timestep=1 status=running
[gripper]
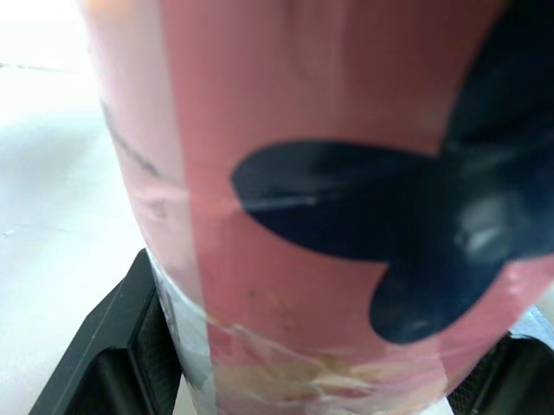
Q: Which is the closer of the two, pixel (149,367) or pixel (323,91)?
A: pixel (323,91)
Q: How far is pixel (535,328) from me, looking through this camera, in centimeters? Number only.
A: 6.0
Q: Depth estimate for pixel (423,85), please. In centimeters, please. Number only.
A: 4.2
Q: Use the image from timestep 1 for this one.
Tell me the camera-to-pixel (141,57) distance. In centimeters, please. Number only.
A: 4.7
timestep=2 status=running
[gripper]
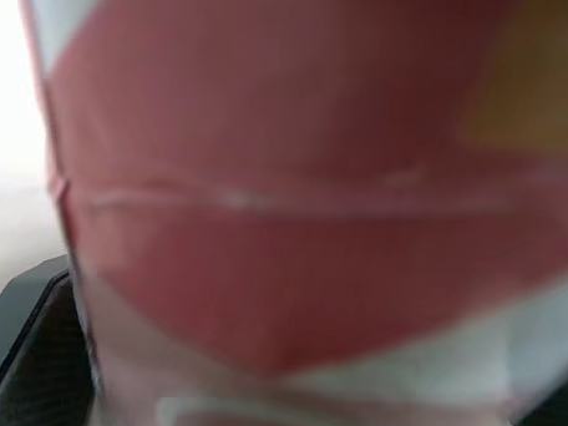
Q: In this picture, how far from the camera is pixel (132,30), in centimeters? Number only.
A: 6.8
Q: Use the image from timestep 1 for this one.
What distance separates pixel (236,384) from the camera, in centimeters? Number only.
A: 6.1
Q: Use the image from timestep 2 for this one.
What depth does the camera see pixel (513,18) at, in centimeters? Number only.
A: 5.4
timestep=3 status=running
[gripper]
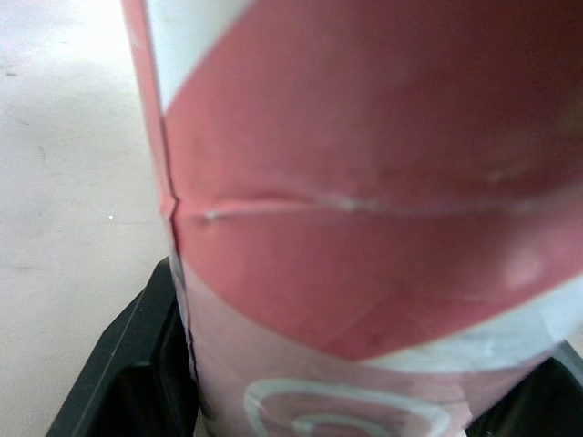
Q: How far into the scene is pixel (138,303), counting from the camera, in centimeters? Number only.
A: 6.6
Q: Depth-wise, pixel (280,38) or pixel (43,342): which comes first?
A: pixel (280,38)
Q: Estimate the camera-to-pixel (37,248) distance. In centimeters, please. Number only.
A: 11.1
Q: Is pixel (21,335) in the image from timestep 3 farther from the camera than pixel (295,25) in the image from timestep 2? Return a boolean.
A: true
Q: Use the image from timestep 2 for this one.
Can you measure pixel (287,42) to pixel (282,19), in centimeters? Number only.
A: 0.3
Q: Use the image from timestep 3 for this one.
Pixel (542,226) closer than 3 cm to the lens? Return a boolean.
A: false
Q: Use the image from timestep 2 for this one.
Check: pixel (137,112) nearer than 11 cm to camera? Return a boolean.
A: true
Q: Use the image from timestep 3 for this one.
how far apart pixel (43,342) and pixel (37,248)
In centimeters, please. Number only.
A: 3.4
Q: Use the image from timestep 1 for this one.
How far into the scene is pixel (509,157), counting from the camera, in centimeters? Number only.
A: 4.8
